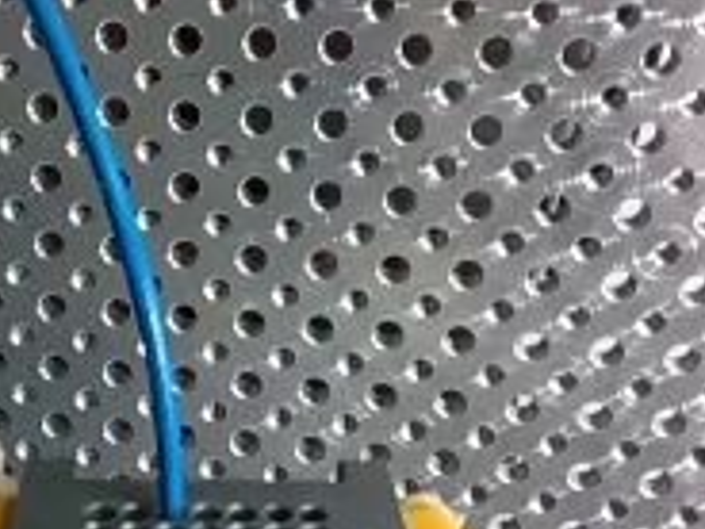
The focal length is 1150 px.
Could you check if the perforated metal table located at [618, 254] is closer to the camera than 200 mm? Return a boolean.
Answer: False
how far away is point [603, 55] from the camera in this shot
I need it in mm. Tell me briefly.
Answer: The depth of point [603, 55] is 308 mm.
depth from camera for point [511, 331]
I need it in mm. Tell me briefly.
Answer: The photo places point [511, 331] at a depth of 335 mm.
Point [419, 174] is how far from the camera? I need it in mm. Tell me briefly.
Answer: Measured from the camera, point [419, 174] is 320 mm away.
